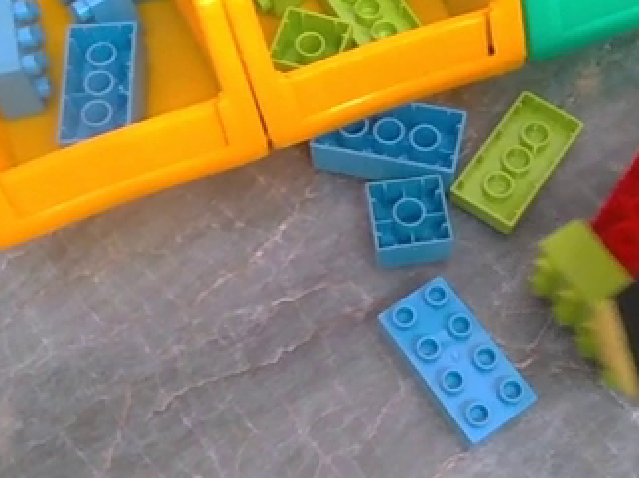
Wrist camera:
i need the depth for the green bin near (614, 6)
approximately 348 millimetres
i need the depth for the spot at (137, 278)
approximately 346 millimetres
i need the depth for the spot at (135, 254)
approximately 352 millimetres
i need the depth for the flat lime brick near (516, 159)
approximately 350 millimetres
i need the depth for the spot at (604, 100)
approximately 371 millimetres
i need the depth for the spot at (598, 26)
approximately 348 millimetres
